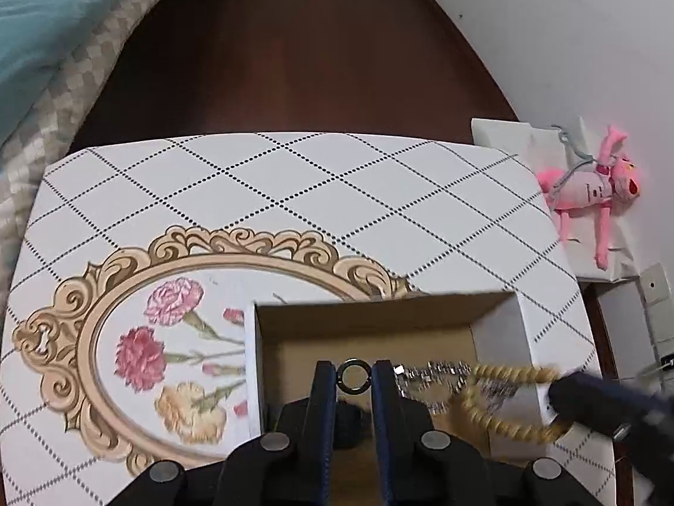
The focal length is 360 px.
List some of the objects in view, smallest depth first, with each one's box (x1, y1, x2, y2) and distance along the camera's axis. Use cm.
silver chain bracelet: [394, 361, 537, 415], 26.2 cm
pink panther plush toy: [537, 126, 640, 269], 62.5 cm

